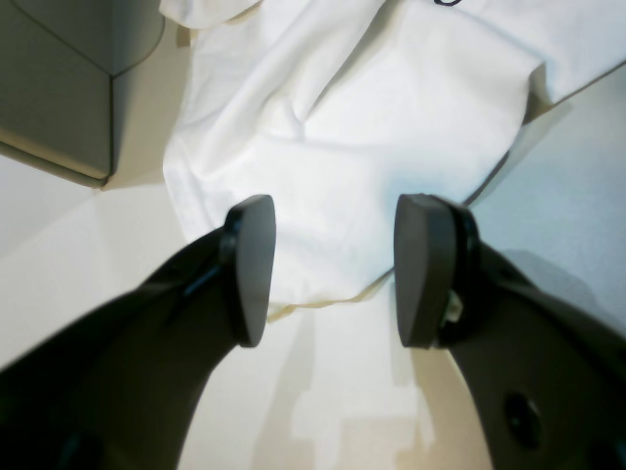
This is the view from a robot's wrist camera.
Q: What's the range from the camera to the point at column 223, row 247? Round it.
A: roughly 9 centimetres
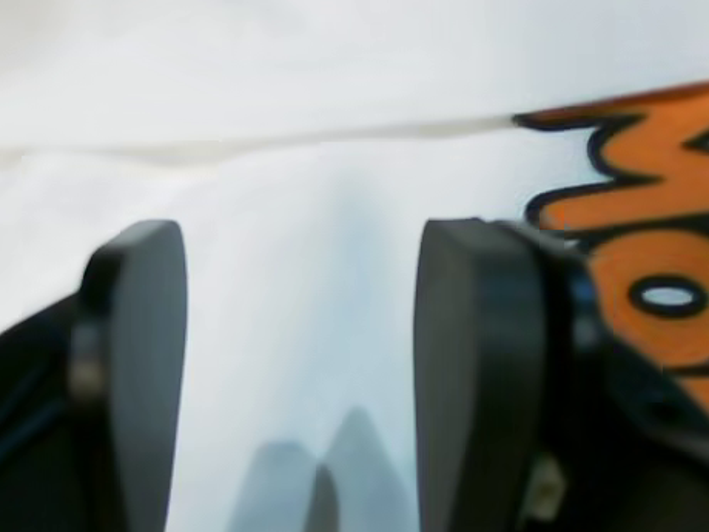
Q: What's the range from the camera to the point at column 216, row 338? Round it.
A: roughly 19 centimetres
